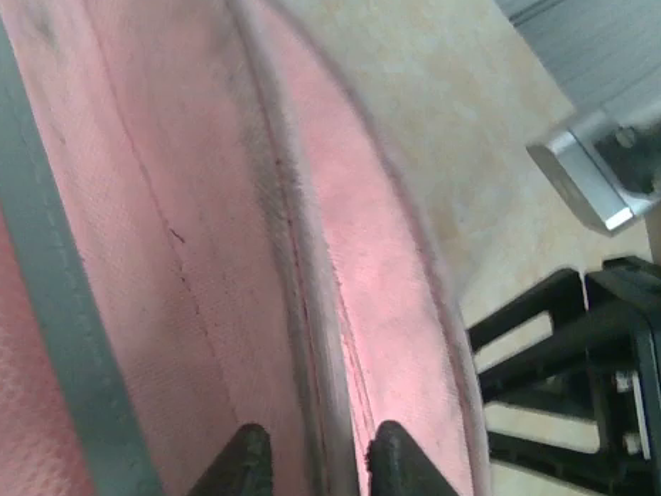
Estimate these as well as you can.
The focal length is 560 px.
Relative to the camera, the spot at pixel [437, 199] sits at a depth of 0.354 m.
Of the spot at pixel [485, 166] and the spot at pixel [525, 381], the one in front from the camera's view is the spot at pixel [525, 381].
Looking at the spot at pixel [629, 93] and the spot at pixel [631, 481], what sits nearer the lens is the spot at pixel [631, 481].
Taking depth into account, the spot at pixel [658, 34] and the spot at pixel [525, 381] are 0.444 m apart.
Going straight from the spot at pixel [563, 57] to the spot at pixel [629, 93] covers 0.071 m.
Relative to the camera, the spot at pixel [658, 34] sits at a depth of 0.500 m.
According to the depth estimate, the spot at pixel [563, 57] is 0.525 m from the camera.
